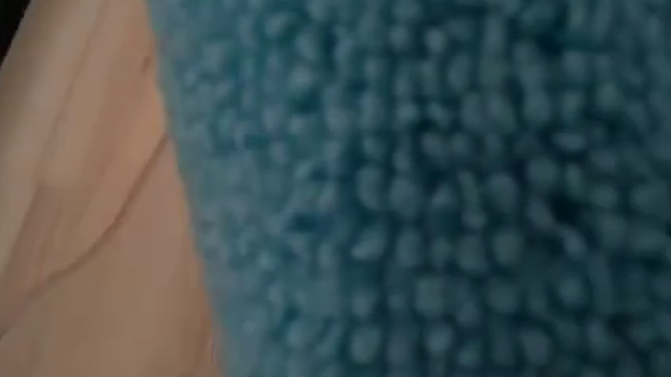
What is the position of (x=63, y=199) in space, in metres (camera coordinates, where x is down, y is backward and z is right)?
(0.005, -0.227, -0.112)

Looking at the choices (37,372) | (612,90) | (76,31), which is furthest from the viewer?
(76,31)

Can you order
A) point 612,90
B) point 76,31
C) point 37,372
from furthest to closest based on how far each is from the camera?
point 76,31 → point 37,372 → point 612,90

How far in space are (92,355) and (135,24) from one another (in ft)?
0.466

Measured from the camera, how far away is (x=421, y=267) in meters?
0.054

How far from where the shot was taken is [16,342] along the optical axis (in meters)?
0.213

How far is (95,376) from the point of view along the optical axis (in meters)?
0.207

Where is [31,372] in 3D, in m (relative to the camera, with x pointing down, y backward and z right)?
(0.072, -0.210, -0.118)

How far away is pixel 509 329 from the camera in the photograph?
2.04 inches

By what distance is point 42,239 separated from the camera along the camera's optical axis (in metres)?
0.223

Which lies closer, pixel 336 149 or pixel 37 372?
pixel 336 149

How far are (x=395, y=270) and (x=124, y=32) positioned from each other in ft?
0.742

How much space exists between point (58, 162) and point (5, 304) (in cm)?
6.0

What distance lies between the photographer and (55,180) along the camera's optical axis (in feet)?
0.752

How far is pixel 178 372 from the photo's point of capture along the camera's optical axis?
20.5 centimetres

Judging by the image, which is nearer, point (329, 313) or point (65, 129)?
point (329, 313)

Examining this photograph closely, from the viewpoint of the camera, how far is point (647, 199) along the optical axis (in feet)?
0.164

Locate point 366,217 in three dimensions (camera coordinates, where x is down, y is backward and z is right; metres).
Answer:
(0.003, -0.055, 0.003)

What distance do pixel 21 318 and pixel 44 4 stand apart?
0.453ft

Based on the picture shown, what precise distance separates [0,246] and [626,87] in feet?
0.789

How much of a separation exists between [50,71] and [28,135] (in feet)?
0.098

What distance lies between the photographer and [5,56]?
0.244m
